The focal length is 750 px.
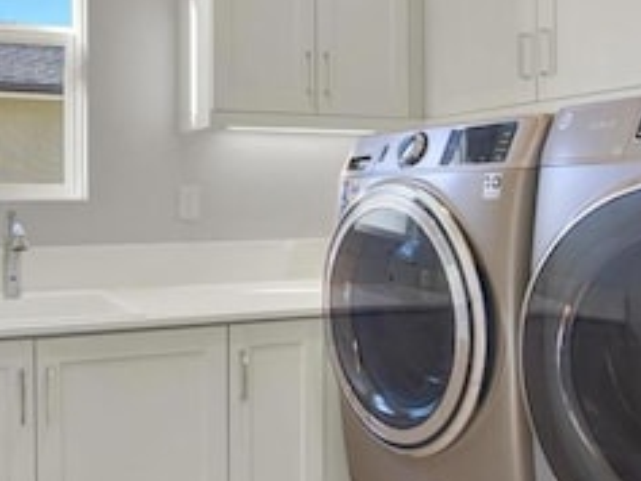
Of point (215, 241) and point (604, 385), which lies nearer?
point (604, 385)

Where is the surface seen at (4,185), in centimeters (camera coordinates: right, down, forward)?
(-106, -19, 238)

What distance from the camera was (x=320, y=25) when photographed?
8.41ft

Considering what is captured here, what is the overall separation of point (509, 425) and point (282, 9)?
157 centimetres

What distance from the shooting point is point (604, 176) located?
1.33 meters

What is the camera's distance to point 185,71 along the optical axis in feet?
8.43

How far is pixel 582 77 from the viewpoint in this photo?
218 cm

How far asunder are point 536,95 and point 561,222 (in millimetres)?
1028

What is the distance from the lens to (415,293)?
1.73 metres

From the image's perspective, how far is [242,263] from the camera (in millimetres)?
2760

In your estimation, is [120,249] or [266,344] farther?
[120,249]

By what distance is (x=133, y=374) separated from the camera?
1941mm

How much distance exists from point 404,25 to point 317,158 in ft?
1.93

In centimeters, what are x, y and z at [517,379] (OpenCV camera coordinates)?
(36, 26, 148)

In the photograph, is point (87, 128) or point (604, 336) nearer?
point (604, 336)

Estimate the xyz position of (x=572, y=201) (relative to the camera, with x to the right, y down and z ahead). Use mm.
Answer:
(425, -72, 1380)

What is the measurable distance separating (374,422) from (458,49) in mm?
1354

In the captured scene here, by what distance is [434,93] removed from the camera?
272 centimetres

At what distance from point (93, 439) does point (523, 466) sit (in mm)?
1042

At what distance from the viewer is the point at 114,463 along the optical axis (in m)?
1.92

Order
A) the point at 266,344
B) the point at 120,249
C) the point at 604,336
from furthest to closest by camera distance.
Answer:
the point at 120,249
the point at 266,344
the point at 604,336

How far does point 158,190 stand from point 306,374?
0.88 m

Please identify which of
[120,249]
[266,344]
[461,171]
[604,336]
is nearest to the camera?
[604,336]
